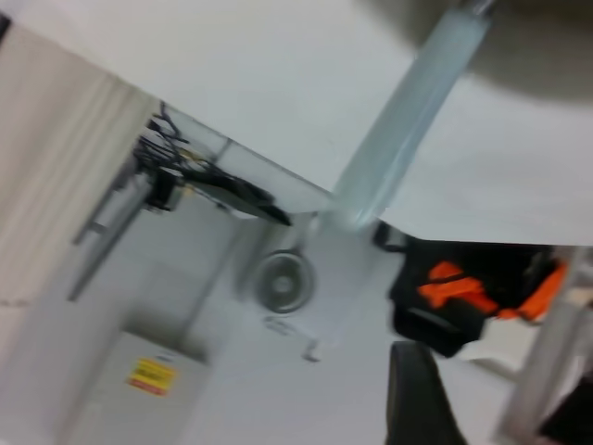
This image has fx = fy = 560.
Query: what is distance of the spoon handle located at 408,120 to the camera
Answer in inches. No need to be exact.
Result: 9 inches
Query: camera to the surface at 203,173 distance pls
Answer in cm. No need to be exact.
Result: 181 centimeters
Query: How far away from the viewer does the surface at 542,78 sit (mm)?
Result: 299 millimeters
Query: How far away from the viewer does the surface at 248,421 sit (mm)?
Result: 3456 millimeters
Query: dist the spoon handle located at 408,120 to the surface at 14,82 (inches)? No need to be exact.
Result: 24 inches
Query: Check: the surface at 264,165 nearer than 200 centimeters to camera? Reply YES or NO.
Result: YES
